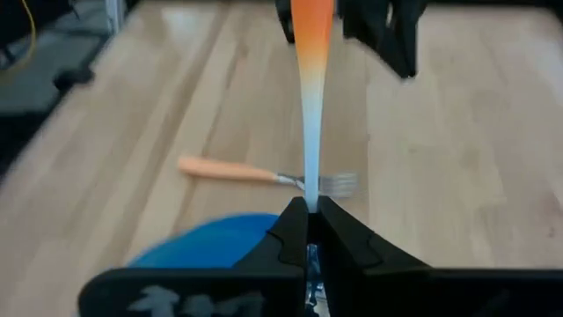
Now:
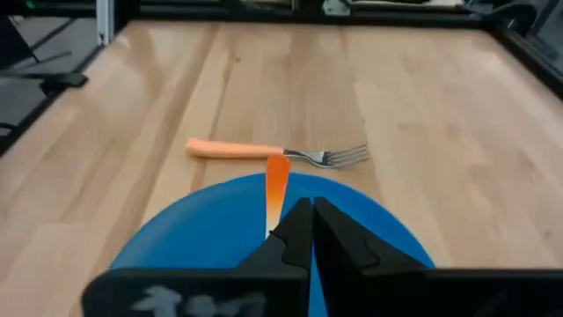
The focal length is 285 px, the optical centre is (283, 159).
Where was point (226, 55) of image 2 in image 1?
[233, 45]
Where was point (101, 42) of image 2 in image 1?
[111, 28]
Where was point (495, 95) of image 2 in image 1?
[538, 108]
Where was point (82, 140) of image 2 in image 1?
[85, 148]
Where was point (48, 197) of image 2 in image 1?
[53, 210]
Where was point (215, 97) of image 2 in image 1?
[215, 100]
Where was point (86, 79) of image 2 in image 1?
[93, 75]
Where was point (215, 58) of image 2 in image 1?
[221, 50]
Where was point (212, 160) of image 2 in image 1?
[203, 179]
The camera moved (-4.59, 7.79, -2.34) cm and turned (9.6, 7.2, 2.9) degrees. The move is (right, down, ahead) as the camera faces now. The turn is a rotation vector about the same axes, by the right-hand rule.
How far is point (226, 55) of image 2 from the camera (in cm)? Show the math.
In image 1: (233, 45)
Lens distortion: small
With the camera's turn undone = (233, 45) rotated by (-9.6, -7.2, -2.9) degrees = (194, 98)
Disparity in y = 98 - 55 = 43 px
Pixels from centre = 98 - 159 = -61 px
Depth = (focal length * move down - pixels from centre * move ahead) / disparity = (285 * 7.79 - (-61) * (-2.34)) / 43 = (2220.15 - 142.74) / 43 = 2077.41 / 43 = 48.3 cm
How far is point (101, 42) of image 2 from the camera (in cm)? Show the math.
In image 1: (111, 28)
Lens distortion: small
With the camera's turn undone = (111, 28) rotated by (-9.6, -7.2, -2.9) degrees = (65, 83)
Disparity in y = 83 - 42 = 41 px
Pixels from centre = 83 - 159 = -76 px
Depth = (focal length * move down - pixels from centre * move ahead) / disparity = (285 * 7.79 - (-76) * (-2.34)) / 41 = (2220.15 - 177.84) / 41 = 2042.31 / 41 = 49.8 cm
